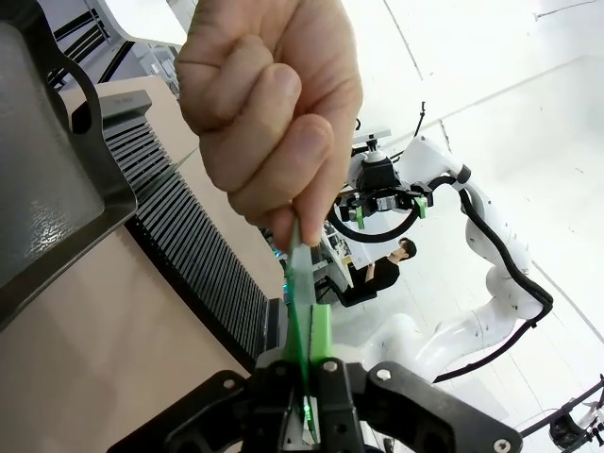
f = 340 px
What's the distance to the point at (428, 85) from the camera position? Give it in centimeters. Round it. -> 374
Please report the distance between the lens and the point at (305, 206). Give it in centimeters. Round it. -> 16
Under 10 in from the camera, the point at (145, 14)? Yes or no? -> No
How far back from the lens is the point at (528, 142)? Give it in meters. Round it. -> 4.01
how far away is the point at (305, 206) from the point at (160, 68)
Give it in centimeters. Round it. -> 364
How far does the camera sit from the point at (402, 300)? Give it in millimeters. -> 3743
